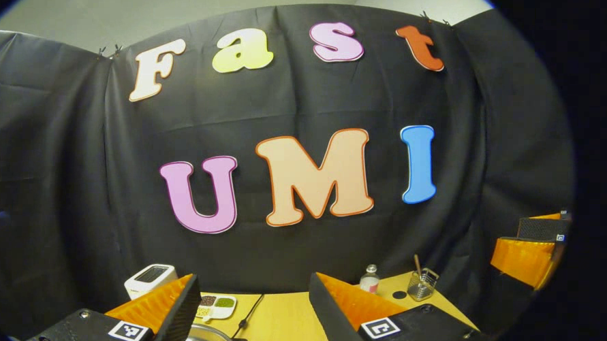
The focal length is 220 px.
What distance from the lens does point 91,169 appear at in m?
0.581

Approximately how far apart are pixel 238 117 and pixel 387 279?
0.827 metres

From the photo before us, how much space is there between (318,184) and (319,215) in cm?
11.0

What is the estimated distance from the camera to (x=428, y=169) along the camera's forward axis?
0.671 meters

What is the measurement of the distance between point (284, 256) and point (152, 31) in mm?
1308

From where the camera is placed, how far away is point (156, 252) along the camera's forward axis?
647mm

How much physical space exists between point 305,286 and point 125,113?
106.5 cm

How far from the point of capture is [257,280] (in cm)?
66.4

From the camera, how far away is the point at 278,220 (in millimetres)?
652

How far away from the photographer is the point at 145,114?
0.662m

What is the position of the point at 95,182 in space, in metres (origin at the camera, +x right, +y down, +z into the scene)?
(-0.845, 0.045, 0.591)

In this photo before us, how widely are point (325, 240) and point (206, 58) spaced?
0.865 m

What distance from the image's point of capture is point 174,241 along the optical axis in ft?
2.145

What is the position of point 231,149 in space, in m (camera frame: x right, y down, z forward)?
(-0.226, -0.078, 0.660)

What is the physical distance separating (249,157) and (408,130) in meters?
0.538

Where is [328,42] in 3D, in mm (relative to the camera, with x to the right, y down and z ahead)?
(121, -524, 669)

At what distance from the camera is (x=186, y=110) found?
0.666 m

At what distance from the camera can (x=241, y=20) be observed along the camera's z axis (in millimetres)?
688
